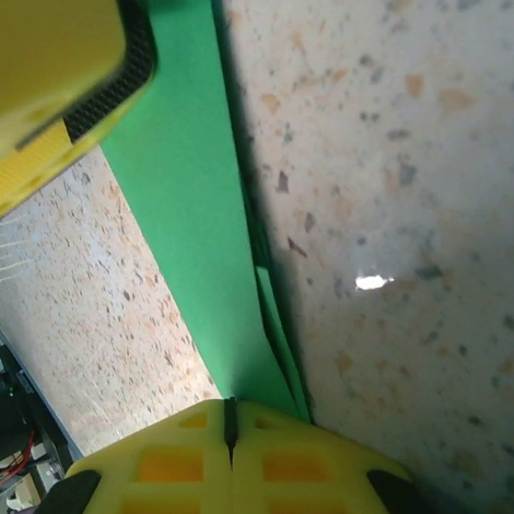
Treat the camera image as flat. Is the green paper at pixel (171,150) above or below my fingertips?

In the camera image, the green paper at pixel (171,150) is above the fingertips.

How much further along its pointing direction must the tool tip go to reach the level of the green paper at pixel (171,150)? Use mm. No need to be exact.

14 mm along the approach axis.

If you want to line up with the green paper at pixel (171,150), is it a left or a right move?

I'm going with left.

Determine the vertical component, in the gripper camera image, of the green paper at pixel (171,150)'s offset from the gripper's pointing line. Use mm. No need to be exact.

Looks like 56 mm up.

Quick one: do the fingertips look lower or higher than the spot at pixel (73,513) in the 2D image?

The fingertips are higher in the 2D image.

